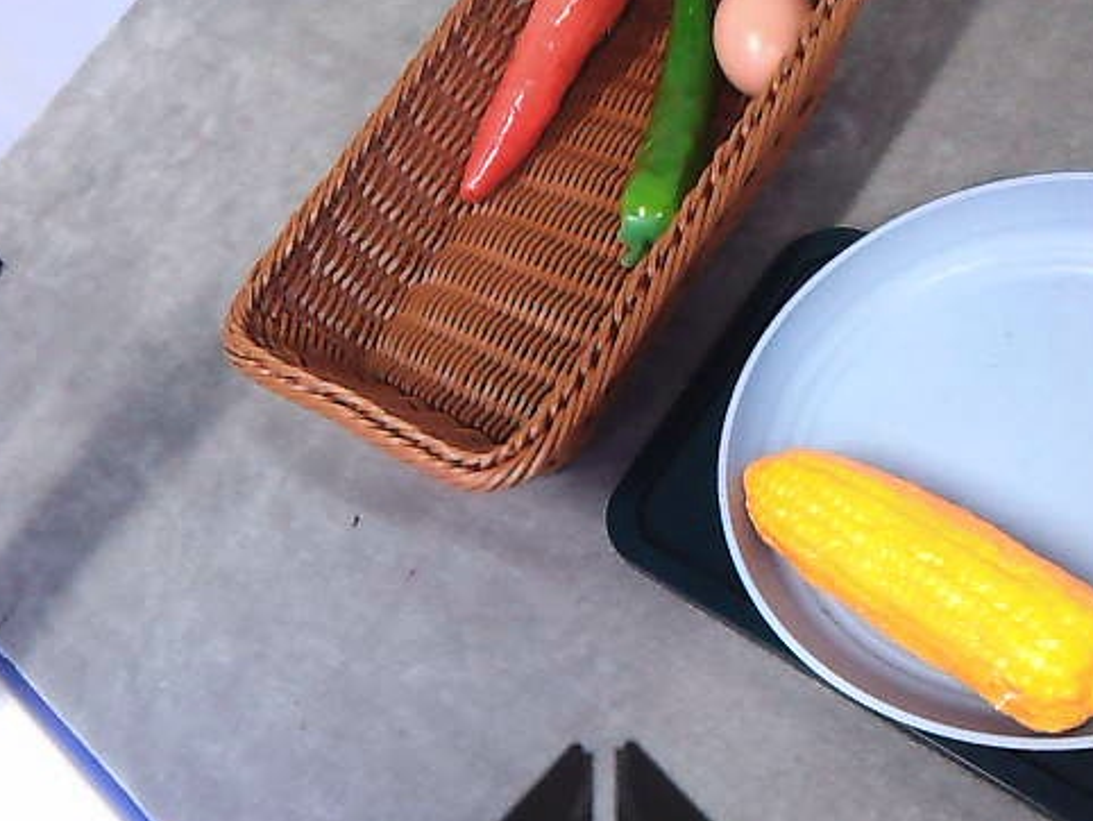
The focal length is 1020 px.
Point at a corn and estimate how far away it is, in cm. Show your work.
Location: (942, 583)
Edges: (898, 645), (978, 518)
Apparent size = √((978 - 898)² + (645 - 518)²) = 150 px
True size ≈ 4.4 cm
Distance from the camera = focal length · true size / apparent size = 1020 · 4.4 / 150 = 29.9 cm
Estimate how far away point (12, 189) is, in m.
0.695
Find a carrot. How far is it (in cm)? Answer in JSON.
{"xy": [538, 87], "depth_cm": 46.8}
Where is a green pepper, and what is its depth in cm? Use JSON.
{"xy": [674, 134], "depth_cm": 42.5}
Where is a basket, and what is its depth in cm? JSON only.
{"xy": [468, 327], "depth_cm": 46.3}
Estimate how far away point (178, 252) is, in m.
0.591
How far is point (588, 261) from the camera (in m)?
0.450
